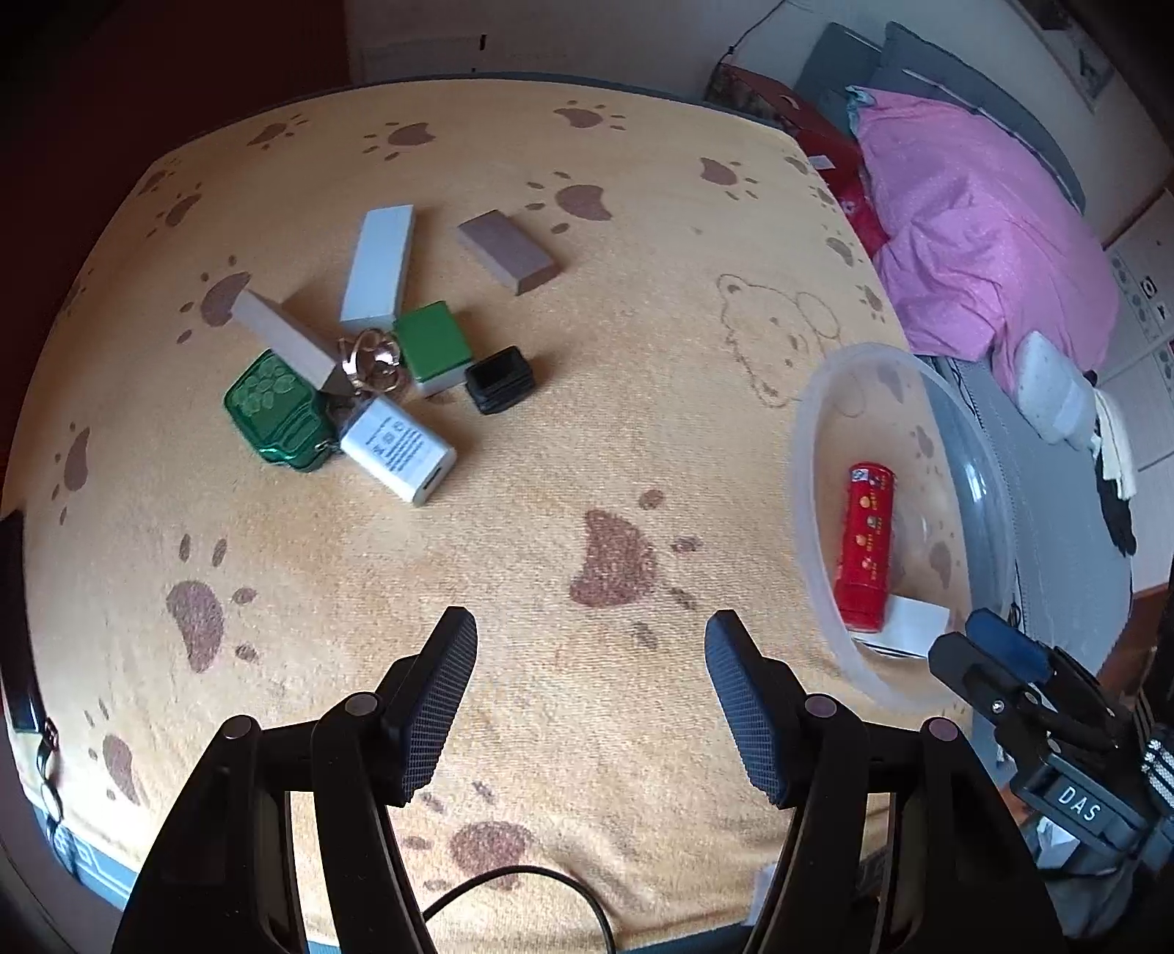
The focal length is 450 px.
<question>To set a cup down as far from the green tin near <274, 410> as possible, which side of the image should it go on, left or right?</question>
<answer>right</answer>
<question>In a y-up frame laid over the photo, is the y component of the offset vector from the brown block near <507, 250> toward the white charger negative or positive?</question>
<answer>negative</answer>
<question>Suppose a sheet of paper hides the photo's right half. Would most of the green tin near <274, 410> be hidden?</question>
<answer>no</answer>
